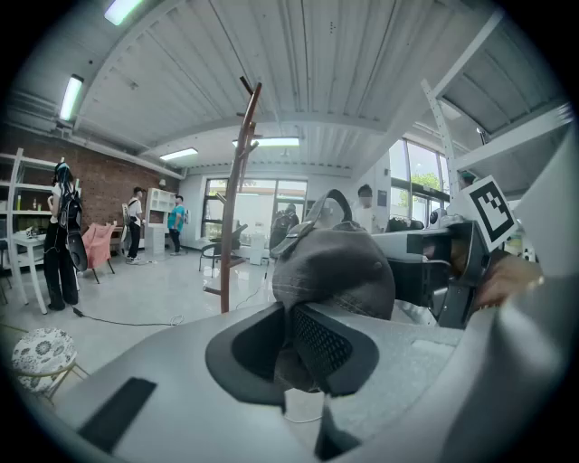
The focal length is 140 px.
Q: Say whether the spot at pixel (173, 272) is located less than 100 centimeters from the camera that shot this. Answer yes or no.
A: no
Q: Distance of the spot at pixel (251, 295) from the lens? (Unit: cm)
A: 200.4 centimeters
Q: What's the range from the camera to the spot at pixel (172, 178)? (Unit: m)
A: 3.571 meters
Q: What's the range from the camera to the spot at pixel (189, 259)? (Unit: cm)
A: 306.4 centimeters
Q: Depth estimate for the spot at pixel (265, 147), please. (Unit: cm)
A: 289.9 centimeters
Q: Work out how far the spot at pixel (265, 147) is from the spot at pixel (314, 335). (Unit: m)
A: 3.551 meters
